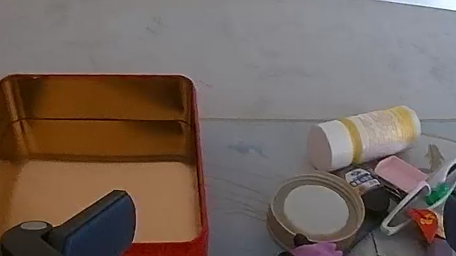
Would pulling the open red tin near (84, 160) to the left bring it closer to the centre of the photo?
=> no
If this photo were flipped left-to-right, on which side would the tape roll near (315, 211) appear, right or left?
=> left
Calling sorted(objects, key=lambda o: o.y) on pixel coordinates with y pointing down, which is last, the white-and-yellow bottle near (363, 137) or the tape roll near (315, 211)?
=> the tape roll
